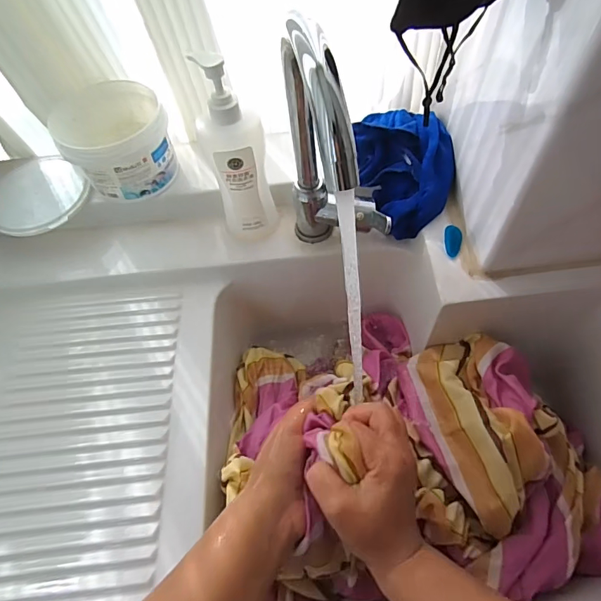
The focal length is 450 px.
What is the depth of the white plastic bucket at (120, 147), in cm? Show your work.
Edge pixels: (53, 139), (171, 140)
Physical size ≈ 14.1 cm
Size in pixels = sqrt((171 - 53)^2 + (140 - 139)^2) = 118 px
Distance from the camera = focal length * physical size / size in pixels = 450 * 14.1 / 118 = 53.8 cm
